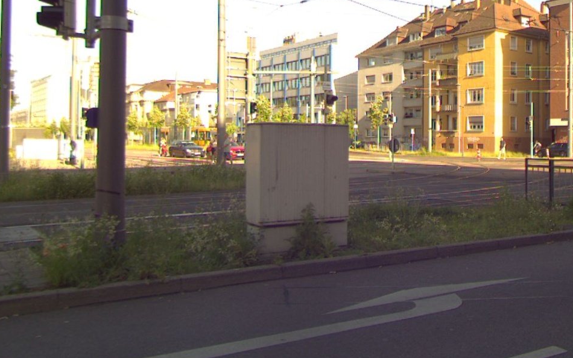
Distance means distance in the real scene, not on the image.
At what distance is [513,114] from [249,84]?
49.3 m

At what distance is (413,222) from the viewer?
8.25 meters

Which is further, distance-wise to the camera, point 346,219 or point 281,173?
point 346,219

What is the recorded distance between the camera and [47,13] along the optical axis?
705 centimetres

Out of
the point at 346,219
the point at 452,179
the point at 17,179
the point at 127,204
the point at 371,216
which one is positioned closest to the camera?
the point at 127,204

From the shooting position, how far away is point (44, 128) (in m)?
48.2

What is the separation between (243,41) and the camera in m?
33.8

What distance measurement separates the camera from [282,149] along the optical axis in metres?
6.54

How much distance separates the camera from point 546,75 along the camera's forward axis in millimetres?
63784

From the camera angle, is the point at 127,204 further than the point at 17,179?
No

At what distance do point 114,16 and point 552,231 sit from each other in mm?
5963

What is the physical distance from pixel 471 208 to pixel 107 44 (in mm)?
6473

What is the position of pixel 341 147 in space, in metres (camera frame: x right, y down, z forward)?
(0.66, -0.35, 6.90)

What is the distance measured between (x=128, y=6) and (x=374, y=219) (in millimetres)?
4383

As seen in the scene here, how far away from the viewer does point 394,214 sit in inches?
314

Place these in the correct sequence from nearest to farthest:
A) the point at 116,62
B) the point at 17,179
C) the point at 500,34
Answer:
the point at 116,62 → the point at 17,179 → the point at 500,34

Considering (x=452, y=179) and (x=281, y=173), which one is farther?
(x=452, y=179)

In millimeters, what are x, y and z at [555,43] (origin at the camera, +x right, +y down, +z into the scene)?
(30040, -14411, 62651)

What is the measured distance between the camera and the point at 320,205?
6814mm

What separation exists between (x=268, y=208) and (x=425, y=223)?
2.78 metres

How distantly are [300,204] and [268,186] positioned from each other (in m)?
0.45

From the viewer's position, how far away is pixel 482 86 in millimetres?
71109

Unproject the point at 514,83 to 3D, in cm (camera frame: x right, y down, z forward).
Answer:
(2893, -1158, 7218)
